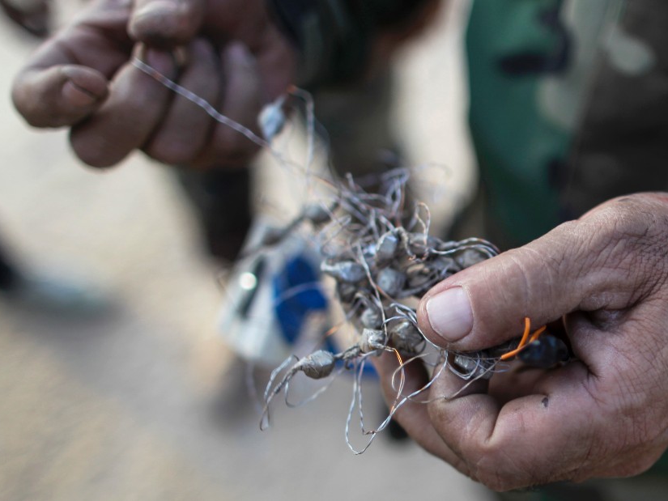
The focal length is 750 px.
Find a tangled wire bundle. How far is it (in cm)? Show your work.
Position in the image: (375, 273)
Endpoints: (137, 60), (464, 387)
Size in the image = √((464 - 137)² + (387 - 60)²) = 462 px
True size ≈ 15.0 cm
Distance = focal length × true size / size in the image = 750 × 15.0 / 462 = 24.4 cm
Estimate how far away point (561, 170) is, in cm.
29.5
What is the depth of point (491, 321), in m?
0.195
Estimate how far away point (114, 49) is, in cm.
28.9
